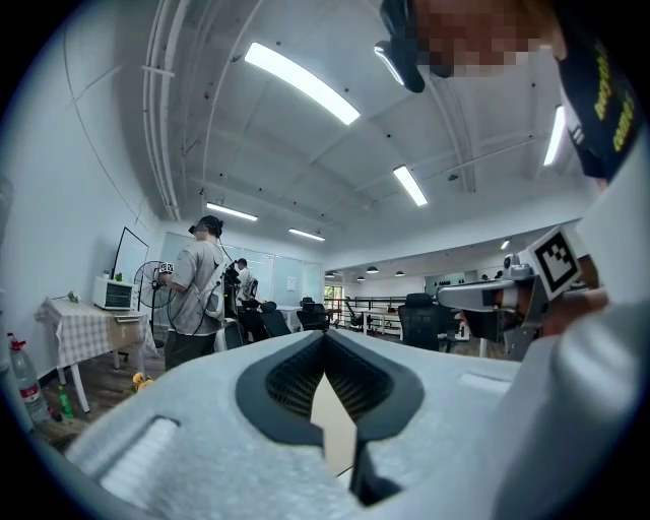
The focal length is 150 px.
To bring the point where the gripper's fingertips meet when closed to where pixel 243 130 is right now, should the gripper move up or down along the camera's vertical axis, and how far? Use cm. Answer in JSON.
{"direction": "up", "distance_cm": 221.7}

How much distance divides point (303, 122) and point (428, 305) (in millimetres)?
3243

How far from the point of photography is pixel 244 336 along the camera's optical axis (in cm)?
200.8

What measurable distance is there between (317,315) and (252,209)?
3.733m

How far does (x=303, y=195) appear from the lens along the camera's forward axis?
3965mm

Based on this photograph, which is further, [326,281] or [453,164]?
[326,281]

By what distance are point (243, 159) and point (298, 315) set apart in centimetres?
320.0

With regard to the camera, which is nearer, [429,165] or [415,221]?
[429,165]

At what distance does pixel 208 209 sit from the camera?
11.756 ft

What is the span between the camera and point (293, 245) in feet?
17.616

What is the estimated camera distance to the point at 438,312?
5.059ft

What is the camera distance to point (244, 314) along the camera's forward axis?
1.866 metres

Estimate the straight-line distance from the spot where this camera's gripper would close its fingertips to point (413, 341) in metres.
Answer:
1.979

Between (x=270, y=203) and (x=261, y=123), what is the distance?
82.31 inches

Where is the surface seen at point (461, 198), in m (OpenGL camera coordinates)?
(3.417, 1.444, -2.919)

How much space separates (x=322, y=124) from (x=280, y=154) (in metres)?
0.961

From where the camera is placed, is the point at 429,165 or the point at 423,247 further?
the point at 423,247

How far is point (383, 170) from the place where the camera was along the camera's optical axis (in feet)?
9.532

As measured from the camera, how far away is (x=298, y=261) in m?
5.420

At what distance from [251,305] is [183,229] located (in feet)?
10.606

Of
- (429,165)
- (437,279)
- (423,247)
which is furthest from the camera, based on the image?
(437,279)

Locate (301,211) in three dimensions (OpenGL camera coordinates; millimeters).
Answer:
(-691, 1344, -4466)

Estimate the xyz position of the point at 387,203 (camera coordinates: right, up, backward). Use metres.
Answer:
(1.795, 1.502, -4.042)

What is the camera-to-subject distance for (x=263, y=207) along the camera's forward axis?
420.5cm

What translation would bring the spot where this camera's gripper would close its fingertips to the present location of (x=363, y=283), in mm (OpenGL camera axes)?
(1471, -992, -5565)

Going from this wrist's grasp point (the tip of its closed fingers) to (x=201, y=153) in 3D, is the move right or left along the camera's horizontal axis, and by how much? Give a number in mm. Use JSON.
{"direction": "left", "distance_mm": 2471}

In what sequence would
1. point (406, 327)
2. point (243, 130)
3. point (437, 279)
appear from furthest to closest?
point (437, 279) → point (243, 130) → point (406, 327)
